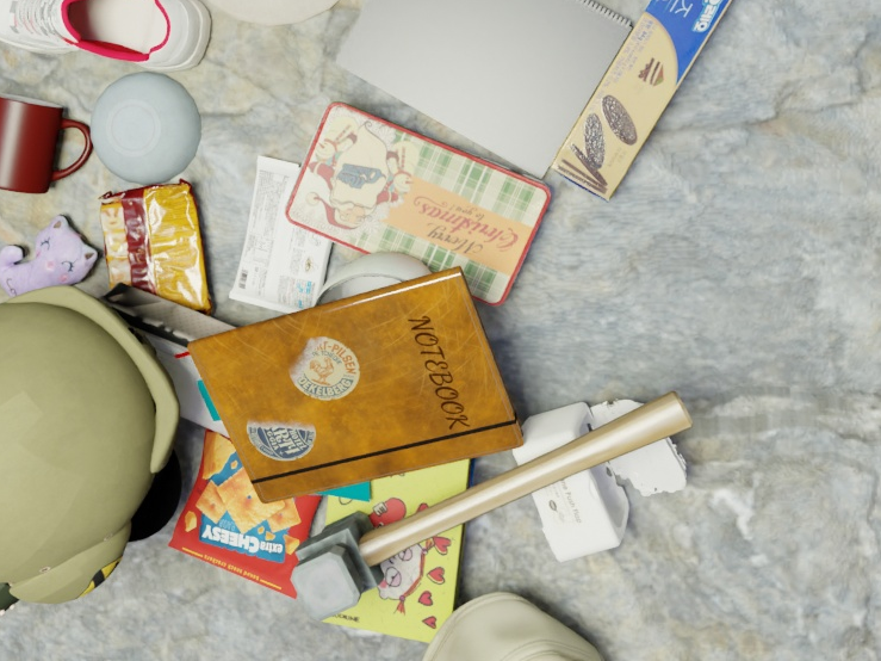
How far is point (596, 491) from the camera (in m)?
0.844
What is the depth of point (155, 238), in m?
0.999
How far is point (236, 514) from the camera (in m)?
0.995
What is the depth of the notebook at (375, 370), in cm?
89.2
